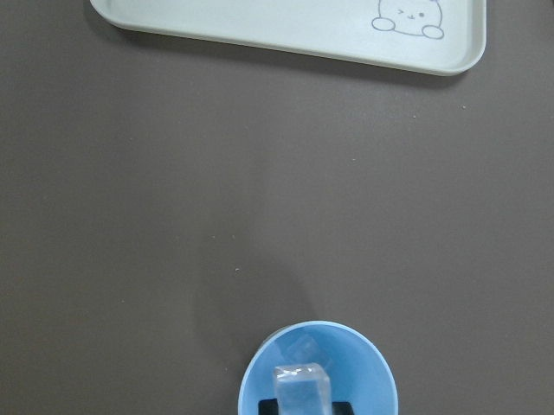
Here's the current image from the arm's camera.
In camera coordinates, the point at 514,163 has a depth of 31 centimeters.
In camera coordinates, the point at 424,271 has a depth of 29 centimeters.
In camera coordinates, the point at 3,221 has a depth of 27 centimeters.
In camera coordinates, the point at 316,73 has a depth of 31 centimeters.
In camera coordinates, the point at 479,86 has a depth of 32 centimeters.
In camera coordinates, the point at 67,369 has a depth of 26 centimeters.
